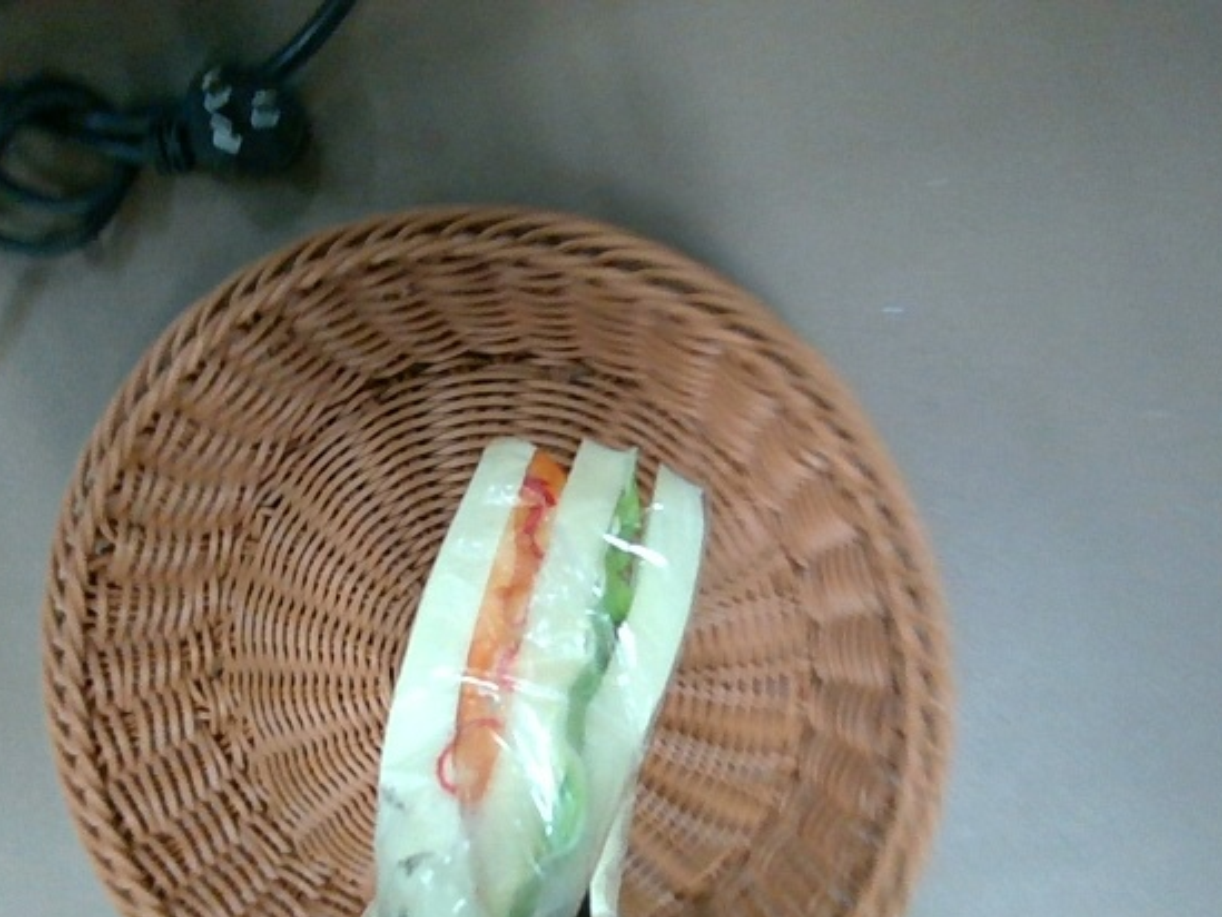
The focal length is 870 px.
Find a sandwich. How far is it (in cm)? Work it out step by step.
Pixel: (541, 713)
Edge pixels: (389, 716), (631, 794)
Size in pixels = √((631 − 389)² + (794 − 716)²) = 254 px
True size ≈ 3.7 cm
Depth = focal length × true size ÷ size in pixels = 870 × 3.7 ÷ 254 = 12.7 cm
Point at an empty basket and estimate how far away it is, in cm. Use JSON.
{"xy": [190, 668], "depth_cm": 31.8}
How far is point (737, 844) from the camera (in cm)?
29.9
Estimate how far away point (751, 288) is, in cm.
29.1
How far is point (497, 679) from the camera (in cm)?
12.7
